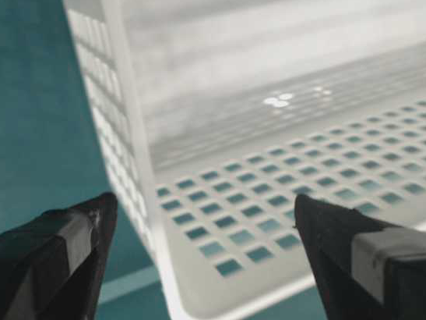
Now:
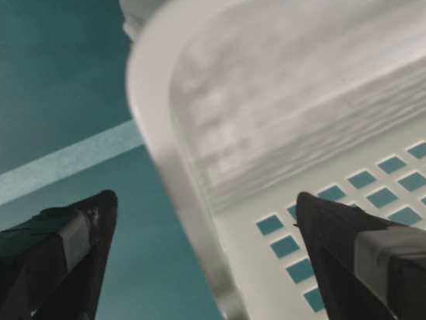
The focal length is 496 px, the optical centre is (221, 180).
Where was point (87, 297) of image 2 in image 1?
on the gripper
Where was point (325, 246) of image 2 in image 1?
on the gripper
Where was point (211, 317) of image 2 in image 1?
out of view
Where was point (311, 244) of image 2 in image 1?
on the gripper
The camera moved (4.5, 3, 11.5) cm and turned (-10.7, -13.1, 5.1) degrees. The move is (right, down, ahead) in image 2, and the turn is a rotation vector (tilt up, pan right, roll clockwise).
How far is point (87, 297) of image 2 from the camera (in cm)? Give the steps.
Match in image 1: it moves with the camera, so can't triangulate
Estimated depth ≈ 13.5 cm
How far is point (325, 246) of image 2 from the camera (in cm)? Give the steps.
Match in image 1: it moves with the camera, so can't triangulate
Estimated depth ≈ 13.9 cm
